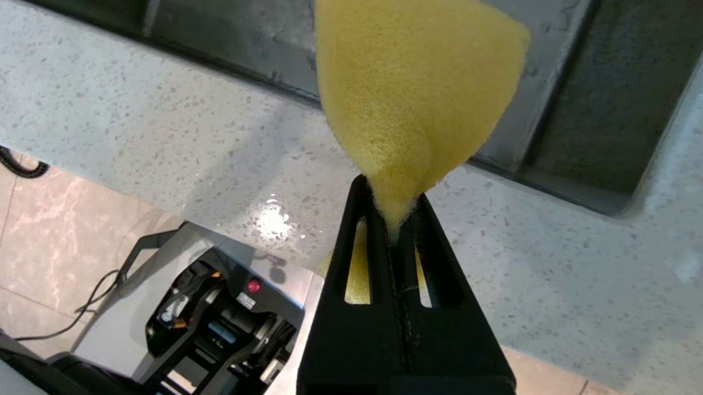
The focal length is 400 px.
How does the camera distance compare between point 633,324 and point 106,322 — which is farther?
point 106,322

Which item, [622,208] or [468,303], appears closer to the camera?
[468,303]

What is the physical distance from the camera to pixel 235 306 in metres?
0.996

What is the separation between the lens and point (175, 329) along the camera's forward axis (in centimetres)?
101.6

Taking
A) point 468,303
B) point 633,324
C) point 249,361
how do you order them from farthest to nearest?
point 249,361 > point 633,324 > point 468,303

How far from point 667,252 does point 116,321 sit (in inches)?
46.23

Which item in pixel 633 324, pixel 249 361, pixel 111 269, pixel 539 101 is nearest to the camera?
pixel 633 324

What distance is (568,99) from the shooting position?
0.413 meters

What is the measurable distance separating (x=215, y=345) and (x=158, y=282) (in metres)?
0.222

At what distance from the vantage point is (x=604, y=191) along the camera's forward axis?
289 mm

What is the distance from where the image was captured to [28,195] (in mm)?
1300

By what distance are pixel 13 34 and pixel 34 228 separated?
1334 mm

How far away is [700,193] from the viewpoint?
0.241 m

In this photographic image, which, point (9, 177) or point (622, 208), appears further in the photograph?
point (9, 177)

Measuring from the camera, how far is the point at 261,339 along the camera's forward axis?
102.1 cm

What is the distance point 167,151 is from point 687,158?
33.2 cm

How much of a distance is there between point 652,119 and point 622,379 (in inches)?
6.80

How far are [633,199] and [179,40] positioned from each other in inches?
19.48

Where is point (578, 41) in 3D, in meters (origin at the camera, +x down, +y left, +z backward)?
(-0.170, -0.247, -0.435)

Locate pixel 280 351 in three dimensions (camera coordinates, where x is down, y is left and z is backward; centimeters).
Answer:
(41.8, 19.1, -107.3)

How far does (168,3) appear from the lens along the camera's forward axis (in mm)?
486

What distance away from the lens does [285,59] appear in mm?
488

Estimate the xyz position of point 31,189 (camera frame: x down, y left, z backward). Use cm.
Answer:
(-2.5, 105.4, -129.6)
